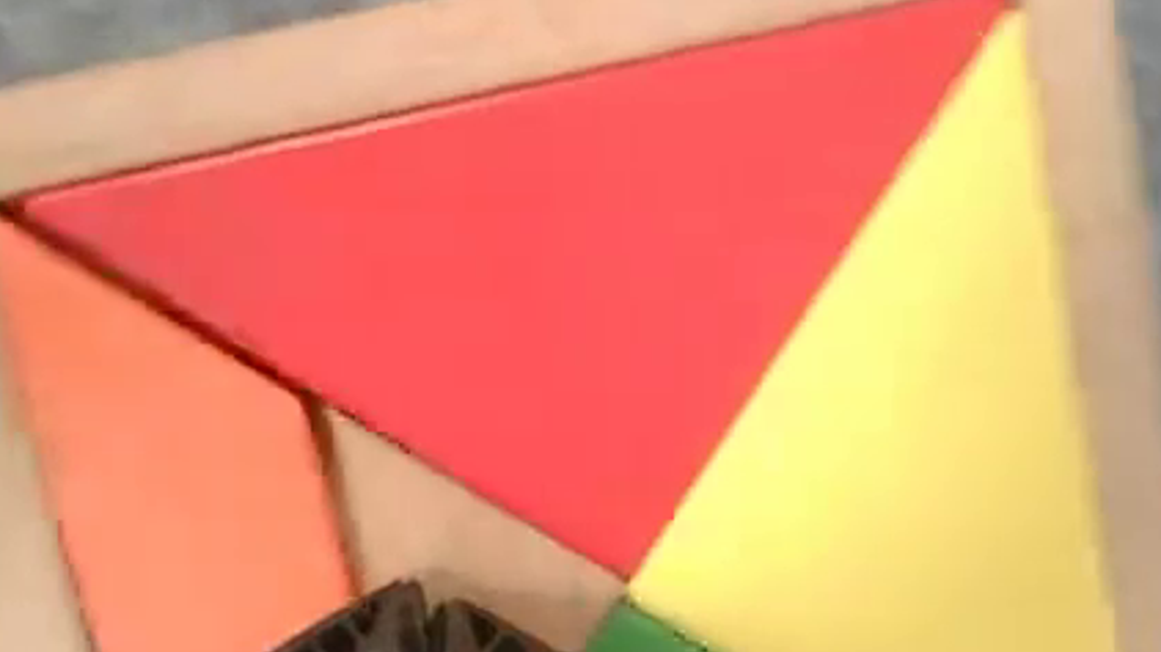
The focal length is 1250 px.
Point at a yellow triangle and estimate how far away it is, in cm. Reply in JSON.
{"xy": [879, 543], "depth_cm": 12.9}
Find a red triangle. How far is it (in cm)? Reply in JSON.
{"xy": [543, 281], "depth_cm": 12.4}
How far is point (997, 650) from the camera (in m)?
0.131
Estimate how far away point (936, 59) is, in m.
0.124
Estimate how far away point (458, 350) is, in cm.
12.4
